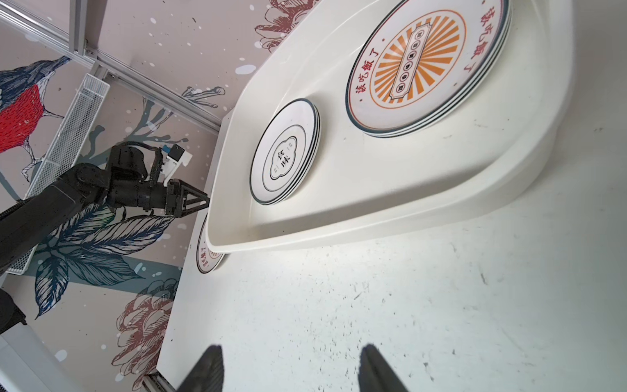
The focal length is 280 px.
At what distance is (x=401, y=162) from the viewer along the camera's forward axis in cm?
31.6

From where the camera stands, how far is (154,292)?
2.421 feet

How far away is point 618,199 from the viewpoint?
0.623 ft

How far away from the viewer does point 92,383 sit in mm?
614

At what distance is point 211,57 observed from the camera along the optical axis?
27.77 inches

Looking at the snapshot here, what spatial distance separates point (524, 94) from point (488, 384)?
0.214 meters

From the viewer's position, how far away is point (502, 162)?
0.158 meters

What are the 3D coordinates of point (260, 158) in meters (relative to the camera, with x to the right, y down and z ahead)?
(-0.104, -0.068, 0.528)

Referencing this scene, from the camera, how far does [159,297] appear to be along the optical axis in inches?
29.28

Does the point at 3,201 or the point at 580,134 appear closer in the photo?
the point at 580,134

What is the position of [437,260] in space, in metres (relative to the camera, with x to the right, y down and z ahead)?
(0.109, 0.054, 0.255)

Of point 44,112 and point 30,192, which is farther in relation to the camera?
point 44,112

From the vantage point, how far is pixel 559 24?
0.524ft

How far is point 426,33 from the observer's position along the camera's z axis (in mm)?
330

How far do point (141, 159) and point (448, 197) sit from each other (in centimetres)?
64.5

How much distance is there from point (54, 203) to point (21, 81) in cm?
40.7

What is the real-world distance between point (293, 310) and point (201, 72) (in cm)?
67.2

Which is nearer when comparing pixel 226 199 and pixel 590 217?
pixel 590 217

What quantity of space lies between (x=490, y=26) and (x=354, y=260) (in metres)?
0.247

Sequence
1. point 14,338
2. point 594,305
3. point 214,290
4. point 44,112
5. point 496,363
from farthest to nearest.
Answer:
point 44,112, point 214,290, point 14,338, point 496,363, point 594,305

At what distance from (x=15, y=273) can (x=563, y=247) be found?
857 mm

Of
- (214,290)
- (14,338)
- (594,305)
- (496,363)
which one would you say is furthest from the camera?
(214,290)

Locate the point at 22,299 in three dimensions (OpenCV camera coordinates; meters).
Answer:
(-0.649, 0.215, 0.558)
